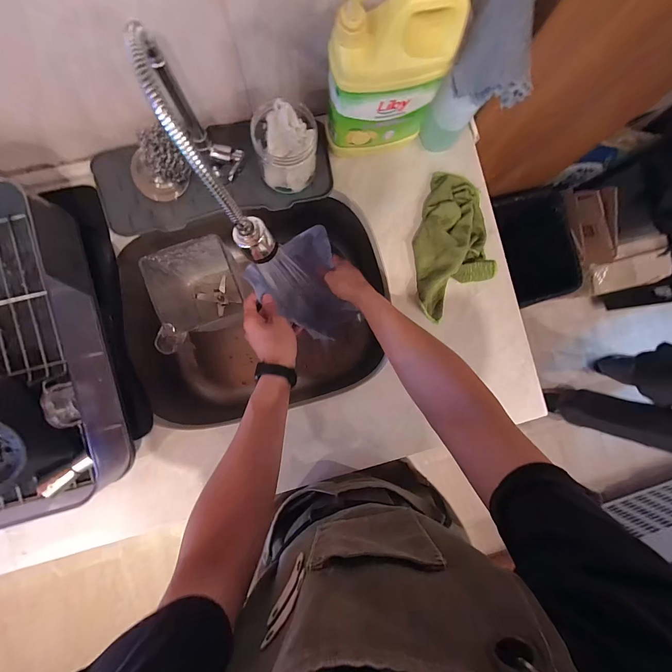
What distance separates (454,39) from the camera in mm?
355

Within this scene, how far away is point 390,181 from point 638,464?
161.3cm

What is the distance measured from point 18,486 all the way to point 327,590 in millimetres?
493

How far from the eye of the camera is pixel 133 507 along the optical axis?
0.507 m

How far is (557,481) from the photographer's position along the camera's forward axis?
27.3cm

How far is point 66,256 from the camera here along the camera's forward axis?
435 millimetres

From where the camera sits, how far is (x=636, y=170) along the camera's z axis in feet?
2.916

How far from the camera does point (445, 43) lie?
1.166ft

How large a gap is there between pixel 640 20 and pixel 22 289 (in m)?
0.949

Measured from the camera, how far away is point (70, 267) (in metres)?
0.439

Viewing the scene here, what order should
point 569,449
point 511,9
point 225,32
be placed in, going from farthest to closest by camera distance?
1. point 569,449
2. point 225,32
3. point 511,9

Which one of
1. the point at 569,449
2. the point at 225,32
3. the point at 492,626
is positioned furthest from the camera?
the point at 569,449

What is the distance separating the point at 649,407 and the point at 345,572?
1431 millimetres

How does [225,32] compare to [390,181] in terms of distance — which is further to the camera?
[390,181]

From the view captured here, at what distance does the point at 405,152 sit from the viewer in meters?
0.539

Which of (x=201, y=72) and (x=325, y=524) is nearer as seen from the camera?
(x=325, y=524)

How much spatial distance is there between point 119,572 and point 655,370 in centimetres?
216.2

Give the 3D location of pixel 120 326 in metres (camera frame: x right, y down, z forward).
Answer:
(-0.352, -0.016, 0.517)

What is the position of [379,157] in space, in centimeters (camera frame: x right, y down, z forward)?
(7.4, -30.4, 53.9)

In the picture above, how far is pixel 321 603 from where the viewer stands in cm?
20.7

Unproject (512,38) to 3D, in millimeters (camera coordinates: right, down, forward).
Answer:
(189, -319, 340)

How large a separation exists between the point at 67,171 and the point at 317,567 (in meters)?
0.644

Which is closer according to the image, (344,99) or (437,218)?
(344,99)
